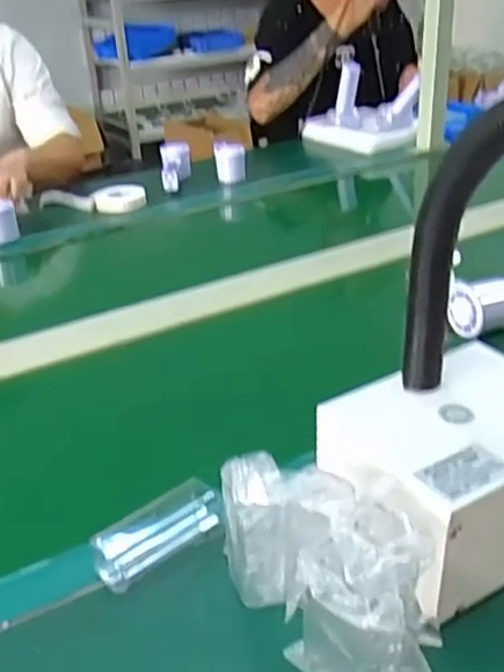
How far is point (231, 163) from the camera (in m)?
1.298
